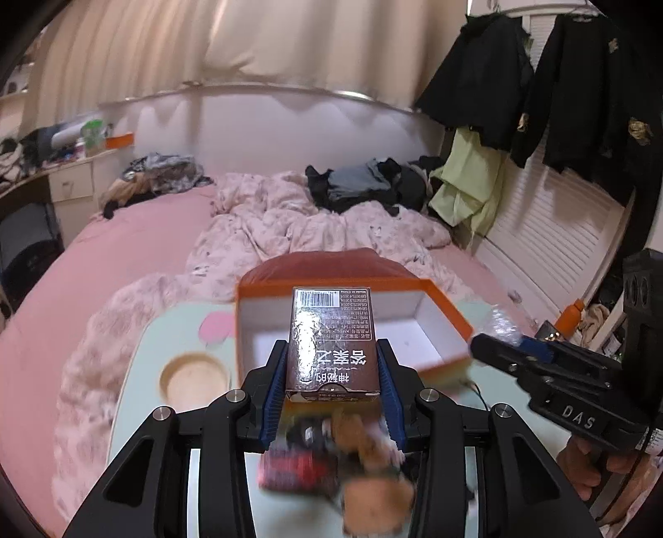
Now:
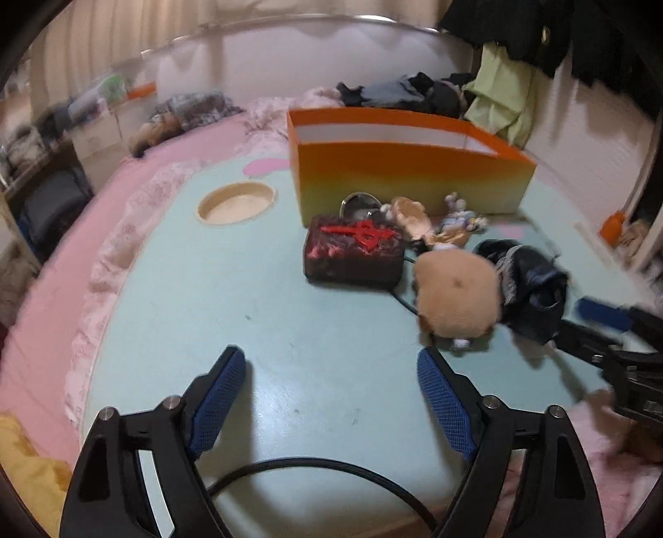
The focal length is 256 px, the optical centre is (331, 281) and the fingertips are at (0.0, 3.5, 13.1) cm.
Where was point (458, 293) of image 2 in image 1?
[372, 520]
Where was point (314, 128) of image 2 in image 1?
[260, 303]
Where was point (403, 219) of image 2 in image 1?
[339, 442]
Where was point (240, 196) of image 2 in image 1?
[198, 363]
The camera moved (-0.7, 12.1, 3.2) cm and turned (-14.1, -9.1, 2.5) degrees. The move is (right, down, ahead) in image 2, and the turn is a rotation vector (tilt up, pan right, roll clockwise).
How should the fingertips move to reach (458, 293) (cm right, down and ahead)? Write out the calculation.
Match in image 1: (372, 520)
Lens distortion: too large to triangulate
Estimated depth ≈ 11.4 cm
Right of the camera ≈ 6.2 cm
Down from the camera ≈ 0.6 cm
From the fingertips = (right, down, depth) − fingertips = (6.2, 0.6, 11.4) − (0.0, 3.5, 13.1) = (6.2, -2.9, -1.7) cm
Between the fingers? no
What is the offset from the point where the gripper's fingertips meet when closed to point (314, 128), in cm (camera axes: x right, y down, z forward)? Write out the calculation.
Match in image 1: (260, 303)
Lens distortion: too large to triangulate
Estimated depth ≈ 23.7 cm
Right of the camera ≈ -1.8 cm
Down from the camera ≈ -16.4 cm
From the fingertips = (right, down, depth) − fingertips = (-1.8, -16.4, 23.7) − (0.0, 3.5, 13.1) = (-1.8, -19.9, 10.6) cm
Between the fingers? no
